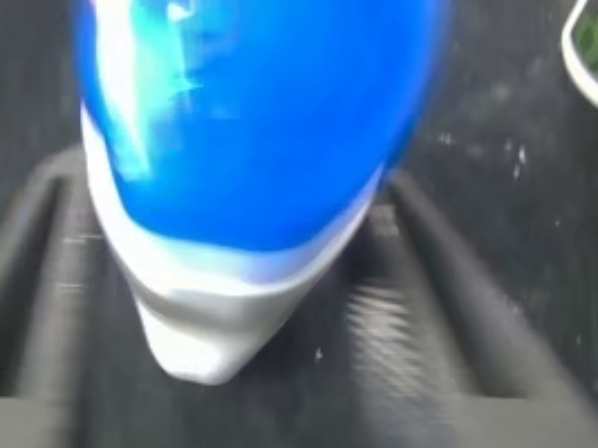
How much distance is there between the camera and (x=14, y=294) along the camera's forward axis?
92 mm

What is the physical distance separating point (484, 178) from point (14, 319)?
6.72 inches

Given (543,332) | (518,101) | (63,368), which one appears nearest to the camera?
(63,368)

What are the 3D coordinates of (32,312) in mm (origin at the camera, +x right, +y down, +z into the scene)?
(-35, 12, 91)

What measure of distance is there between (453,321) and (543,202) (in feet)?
0.45

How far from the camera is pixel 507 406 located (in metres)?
0.09

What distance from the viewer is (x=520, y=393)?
3.61 inches

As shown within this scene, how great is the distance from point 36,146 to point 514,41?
162 mm

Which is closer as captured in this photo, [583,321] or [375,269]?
[375,269]

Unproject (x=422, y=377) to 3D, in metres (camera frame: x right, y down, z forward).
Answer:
(0.014, 0.018, 0.092)

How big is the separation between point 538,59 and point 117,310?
0.504 feet

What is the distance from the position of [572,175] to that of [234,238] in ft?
0.57

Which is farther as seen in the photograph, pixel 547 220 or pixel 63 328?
pixel 547 220

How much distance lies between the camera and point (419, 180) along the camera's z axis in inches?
9.19

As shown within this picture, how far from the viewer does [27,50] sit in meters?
0.26

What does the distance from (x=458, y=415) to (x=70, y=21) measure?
0.733ft

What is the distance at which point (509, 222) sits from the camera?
0.23 metres

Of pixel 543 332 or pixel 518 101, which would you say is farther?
pixel 518 101

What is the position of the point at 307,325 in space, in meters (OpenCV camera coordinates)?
(0.002, 0.030, 0.223)

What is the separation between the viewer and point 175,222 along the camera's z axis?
78 millimetres

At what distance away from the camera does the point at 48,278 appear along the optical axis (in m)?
0.09

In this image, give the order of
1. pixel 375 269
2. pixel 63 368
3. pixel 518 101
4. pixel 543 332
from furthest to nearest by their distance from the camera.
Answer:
pixel 518 101 → pixel 543 332 → pixel 375 269 → pixel 63 368

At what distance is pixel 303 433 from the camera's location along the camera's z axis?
213 mm
